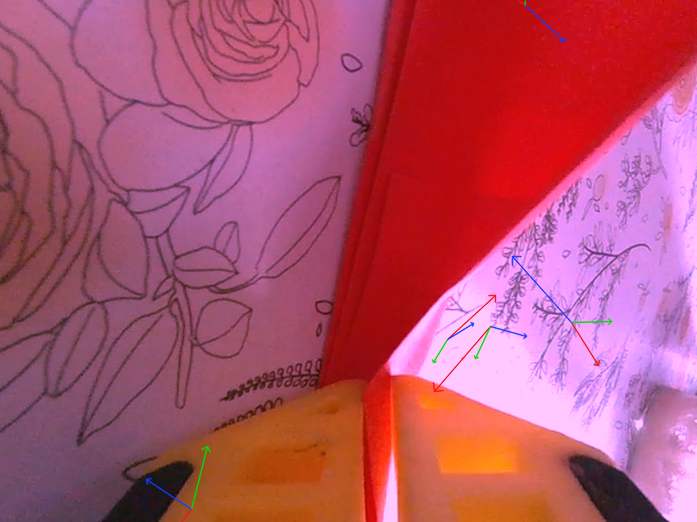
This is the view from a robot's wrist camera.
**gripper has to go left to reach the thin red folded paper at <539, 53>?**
No.

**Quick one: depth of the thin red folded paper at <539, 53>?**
I'd say 8.5 cm.

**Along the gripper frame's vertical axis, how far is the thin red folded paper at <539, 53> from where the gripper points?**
Shift 5.8 cm up to line up.

